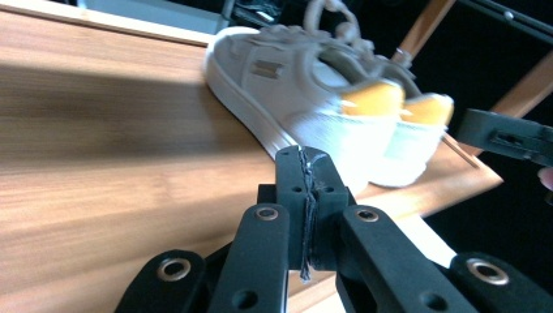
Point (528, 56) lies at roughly 900 mm from the camera.
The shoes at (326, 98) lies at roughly 141 mm from the camera.
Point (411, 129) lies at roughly 170 mm from the camera.
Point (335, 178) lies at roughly 86 mm from the camera.
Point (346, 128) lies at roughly 143 mm from the camera.
